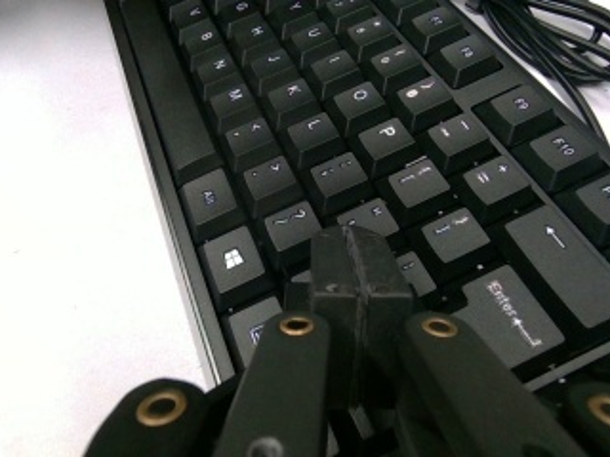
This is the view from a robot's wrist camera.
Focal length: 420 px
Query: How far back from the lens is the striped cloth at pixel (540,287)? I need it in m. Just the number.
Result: No striped cloth in view
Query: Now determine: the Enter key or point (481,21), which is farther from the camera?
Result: point (481,21)
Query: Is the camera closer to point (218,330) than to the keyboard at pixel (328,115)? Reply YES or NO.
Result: YES
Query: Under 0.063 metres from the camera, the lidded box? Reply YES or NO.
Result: Lidded box not found
